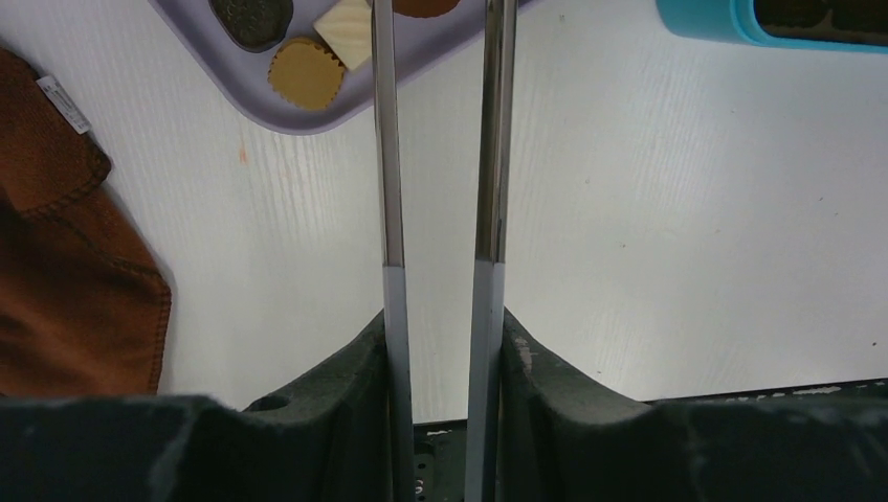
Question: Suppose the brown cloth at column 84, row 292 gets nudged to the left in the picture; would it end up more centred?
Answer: no

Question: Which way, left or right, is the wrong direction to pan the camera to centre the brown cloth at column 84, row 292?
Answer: right

